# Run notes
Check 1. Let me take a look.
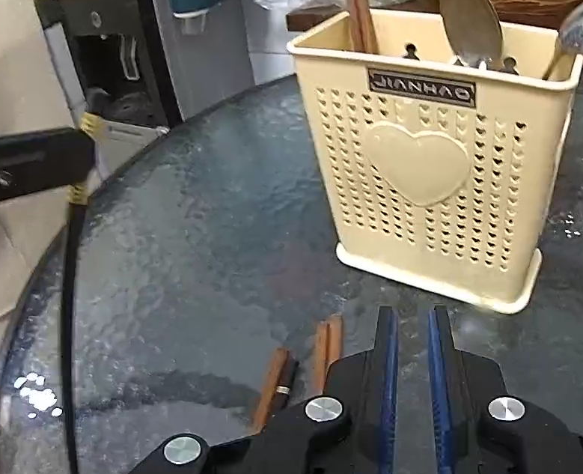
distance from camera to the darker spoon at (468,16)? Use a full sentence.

The range from the camera to the darker spoon at (468,16) is 20.7 centimetres.

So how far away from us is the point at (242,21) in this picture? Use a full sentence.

Looking through the camera, the point at (242,21) is about 97.0 centimetres away.

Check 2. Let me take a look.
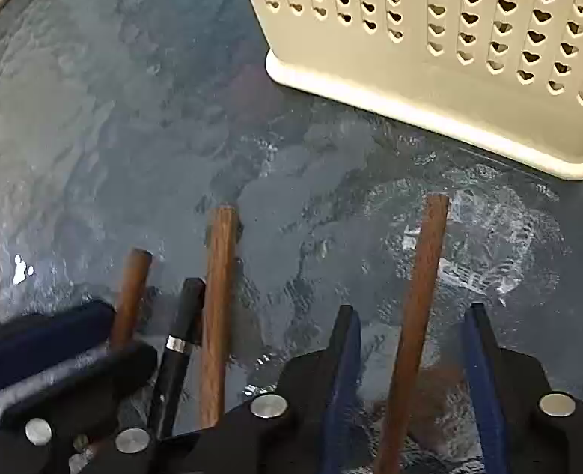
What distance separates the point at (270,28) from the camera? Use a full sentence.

The distance from the camera to the point at (270,28) is 15.4 centimetres.

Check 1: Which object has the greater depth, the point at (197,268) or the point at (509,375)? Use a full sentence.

Ranking the point at (197,268) and the point at (509,375) by depth, the farther comes out as the point at (197,268).

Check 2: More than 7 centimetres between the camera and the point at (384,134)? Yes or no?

Yes

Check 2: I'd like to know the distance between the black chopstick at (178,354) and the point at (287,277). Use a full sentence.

A straight line from the black chopstick at (178,354) to the point at (287,277) would be 4.3 centimetres long.

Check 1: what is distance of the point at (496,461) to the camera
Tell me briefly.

The point at (496,461) is at a depth of 6.8 centimetres.

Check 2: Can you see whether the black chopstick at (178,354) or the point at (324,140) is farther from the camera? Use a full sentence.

Comparing how far the black chopstick at (178,354) and the point at (324,140) are from the camera, the farther is the point at (324,140).

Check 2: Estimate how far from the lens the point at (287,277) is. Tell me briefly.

The point at (287,277) sits 14.6 centimetres from the camera.

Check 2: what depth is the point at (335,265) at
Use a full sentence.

The range from the camera to the point at (335,265) is 14.4 centimetres.

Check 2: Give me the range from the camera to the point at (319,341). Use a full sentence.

The z-distance from the camera to the point at (319,341) is 13.6 centimetres.

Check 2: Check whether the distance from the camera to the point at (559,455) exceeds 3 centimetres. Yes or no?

Yes

